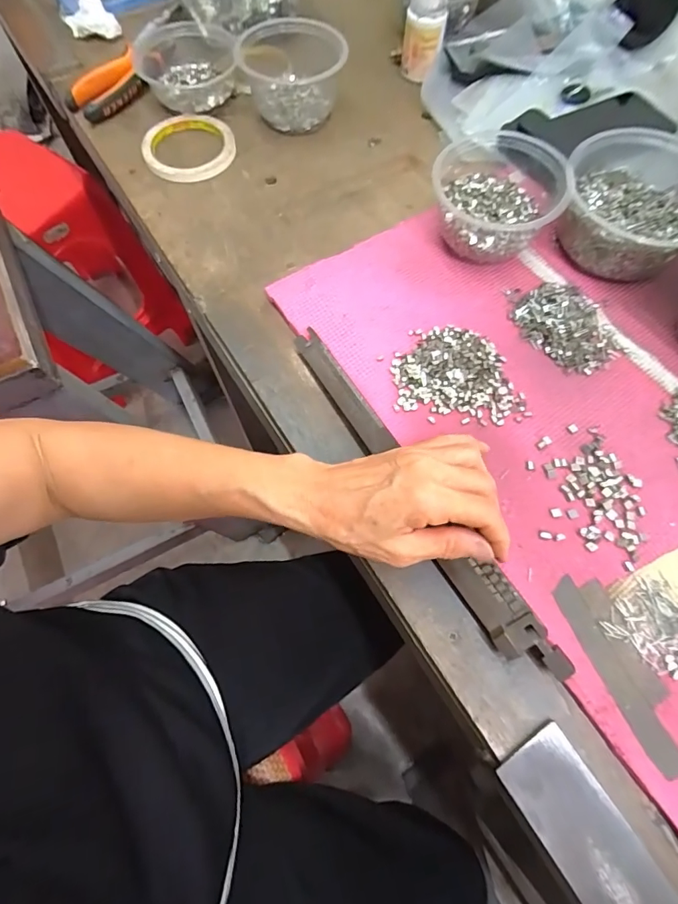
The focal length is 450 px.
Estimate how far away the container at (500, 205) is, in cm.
41.4
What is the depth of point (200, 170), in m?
0.485
